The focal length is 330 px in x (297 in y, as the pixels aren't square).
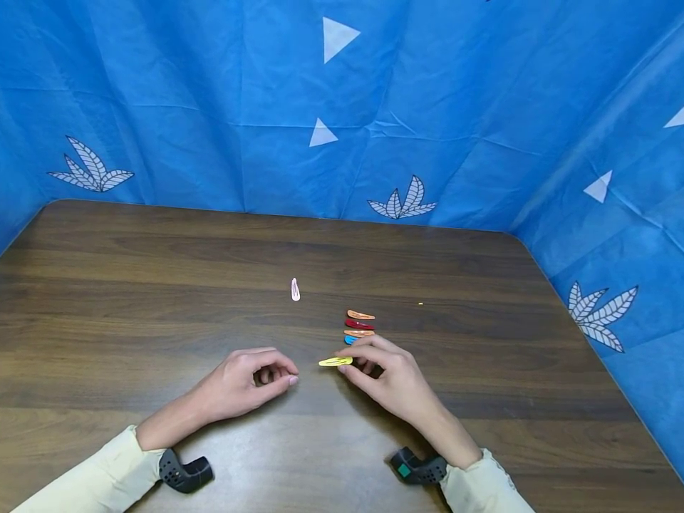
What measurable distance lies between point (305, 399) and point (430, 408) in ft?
0.52

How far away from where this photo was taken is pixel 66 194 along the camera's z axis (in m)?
0.58

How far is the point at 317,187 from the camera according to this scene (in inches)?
24.99

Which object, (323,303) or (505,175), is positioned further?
(505,175)

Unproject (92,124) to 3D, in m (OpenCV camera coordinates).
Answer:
(-0.408, -0.240, 0.490)

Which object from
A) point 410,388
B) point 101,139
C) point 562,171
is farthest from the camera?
point 562,171

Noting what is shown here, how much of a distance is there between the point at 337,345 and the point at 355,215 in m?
0.33

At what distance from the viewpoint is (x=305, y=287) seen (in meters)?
0.57

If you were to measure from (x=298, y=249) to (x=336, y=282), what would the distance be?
105 mm

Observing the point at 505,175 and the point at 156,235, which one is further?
the point at 505,175

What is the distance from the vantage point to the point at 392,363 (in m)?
0.42

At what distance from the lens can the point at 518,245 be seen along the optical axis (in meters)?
0.77

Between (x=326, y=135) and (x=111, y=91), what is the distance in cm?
33.0

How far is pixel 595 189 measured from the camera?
630 millimetres

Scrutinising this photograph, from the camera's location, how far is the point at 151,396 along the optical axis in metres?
0.40

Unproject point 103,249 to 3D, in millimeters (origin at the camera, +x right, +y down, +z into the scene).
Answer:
(-419, -14, 529)

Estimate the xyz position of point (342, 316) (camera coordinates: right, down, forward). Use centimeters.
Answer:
(-0.1, 10.9, 54.4)

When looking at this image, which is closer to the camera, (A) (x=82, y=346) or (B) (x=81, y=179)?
(A) (x=82, y=346)

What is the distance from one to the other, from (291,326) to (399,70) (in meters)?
0.45

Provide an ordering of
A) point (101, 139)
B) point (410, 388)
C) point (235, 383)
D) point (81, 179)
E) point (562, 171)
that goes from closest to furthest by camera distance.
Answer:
point (235, 383) → point (410, 388) → point (101, 139) → point (81, 179) → point (562, 171)

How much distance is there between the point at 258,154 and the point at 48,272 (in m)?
0.40

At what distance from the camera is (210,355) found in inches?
17.72

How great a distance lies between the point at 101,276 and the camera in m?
0.49
